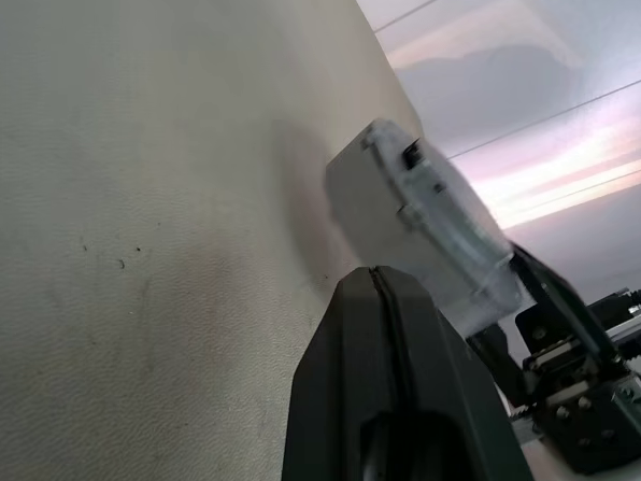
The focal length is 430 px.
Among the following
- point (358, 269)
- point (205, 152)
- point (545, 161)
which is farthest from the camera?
point (545, 161)

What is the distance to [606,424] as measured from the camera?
16.3cm

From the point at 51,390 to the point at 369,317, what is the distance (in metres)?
0.062

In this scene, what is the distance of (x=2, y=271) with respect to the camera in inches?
3.19

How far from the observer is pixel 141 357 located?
98 mm

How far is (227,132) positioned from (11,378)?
11.3cm

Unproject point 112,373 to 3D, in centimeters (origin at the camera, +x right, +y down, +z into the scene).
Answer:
(-4.5, 2.9, 9.2)

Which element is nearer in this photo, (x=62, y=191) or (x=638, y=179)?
(x=62, y=191)

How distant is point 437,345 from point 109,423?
0.069 meters

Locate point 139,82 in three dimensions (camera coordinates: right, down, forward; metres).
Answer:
(-0.057, -0.050, 0.134)

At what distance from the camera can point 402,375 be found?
62mm

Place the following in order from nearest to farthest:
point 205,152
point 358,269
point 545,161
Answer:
point 358,269 → point 205,152 → point 545,161

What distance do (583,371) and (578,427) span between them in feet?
0.074

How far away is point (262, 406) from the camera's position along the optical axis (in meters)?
0.125

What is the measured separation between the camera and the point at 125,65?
13.1 centimetres

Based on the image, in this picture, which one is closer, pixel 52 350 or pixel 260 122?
pixel 52 350

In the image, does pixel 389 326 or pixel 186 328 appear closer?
pixel 389 326

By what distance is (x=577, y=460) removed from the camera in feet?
0.562

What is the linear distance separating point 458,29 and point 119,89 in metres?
0.603

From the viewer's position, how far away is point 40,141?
97 millimetres

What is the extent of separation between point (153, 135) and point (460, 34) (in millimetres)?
609

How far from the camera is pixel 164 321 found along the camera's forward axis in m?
0.107

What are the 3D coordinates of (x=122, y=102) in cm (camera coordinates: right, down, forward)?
(-5.8, -4.1, 12.4)
